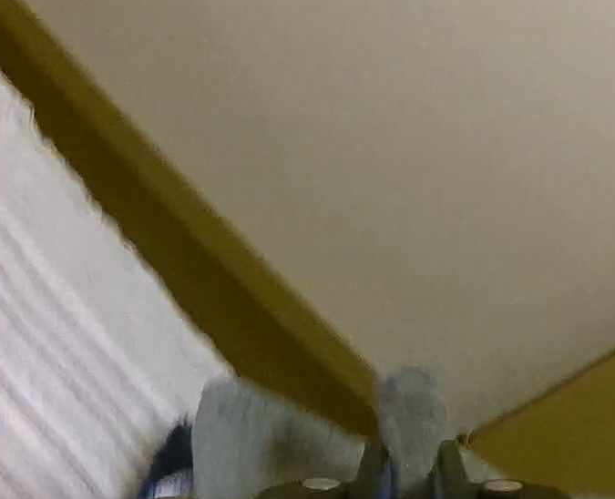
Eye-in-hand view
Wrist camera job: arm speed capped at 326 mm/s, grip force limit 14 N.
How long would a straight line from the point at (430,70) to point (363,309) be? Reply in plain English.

roughly 46.9 centimeters

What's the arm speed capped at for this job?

326 mm/s

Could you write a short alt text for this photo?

A blurry, tilted view of a plain beige surface with a brown edge beside pale striped material, with parts of a gripper at the bottom.

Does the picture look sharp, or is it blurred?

It's blurred

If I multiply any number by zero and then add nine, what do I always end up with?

You always end up with nine, because anything multiplied by zero is zero.

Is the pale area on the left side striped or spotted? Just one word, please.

Striped

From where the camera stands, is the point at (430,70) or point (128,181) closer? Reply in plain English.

The nearer one is the point at (430,70).

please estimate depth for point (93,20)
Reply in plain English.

Around 117.5 centimeters.

